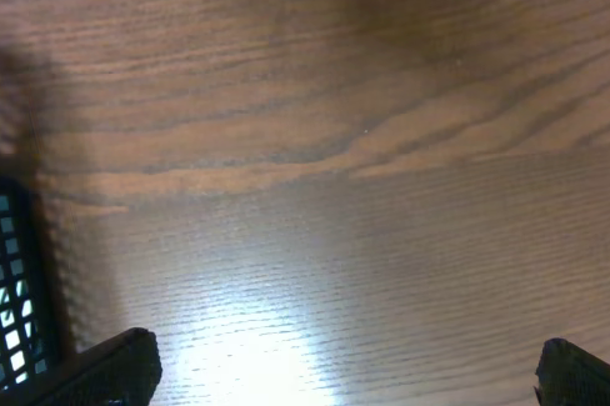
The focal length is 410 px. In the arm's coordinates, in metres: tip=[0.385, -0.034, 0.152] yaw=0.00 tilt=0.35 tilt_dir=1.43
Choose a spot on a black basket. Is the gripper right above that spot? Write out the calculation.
Black basket: at (3, 330)
Going straight down, the gripper lands at: (333, 251)
Offset right in the image ~ -0.177 m
Offset up in the image ~ -0.036 m
Image right, in the arm's axes = (cos(yaw), sin(yaw)) = (cos(0.00), sin(0.00)) = (1.000, 0.000)
Image up, in the arm's axes = (-sin(yaw), cos(yaw)) = (0.000, 1.000)
Move = offset right * image right + offset up * image up = -0.177 * (1.000, 0.000) + (-0.036) * (0.000, 1.000) = (-0.177, -0.036) m
Target = tip + move = (0.385, -0.034) + (-0.177, -0.036) = (0.208, -0.070) m
Distance to move = sqrt((-0.177)**2 + (-0.036)**2) = 0.181 m
Lined up (within 0.02 m)? 0.181 >= 0.02, so no
